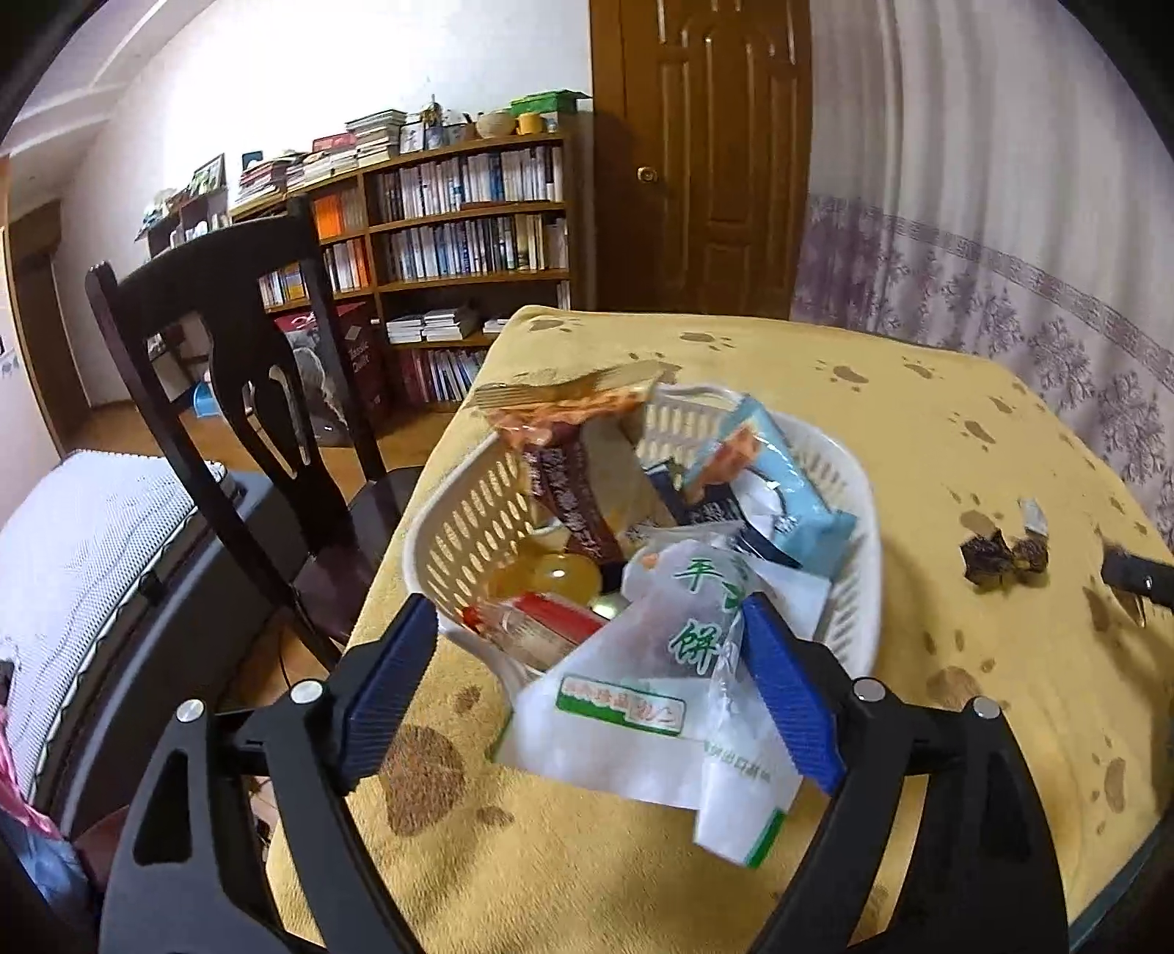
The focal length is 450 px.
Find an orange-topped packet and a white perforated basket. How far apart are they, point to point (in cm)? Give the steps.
Orange-topped packet: at (577, 432), depth: about 16.7 cm
White perforated basket: at (475, 518), depth: about 18.6 cm
Offset across the image: about 5.5 cm
Depth offset = 18.6 - 16.7 = 1.9 cm
Straight-line distance = sqrt(offset across the image^2 + depth offset^2) = sqrt(5.5^2 + 1.9^2) = 5.8 cm
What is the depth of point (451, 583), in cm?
16.5
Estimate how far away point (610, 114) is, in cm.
127.2
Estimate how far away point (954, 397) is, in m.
0.399
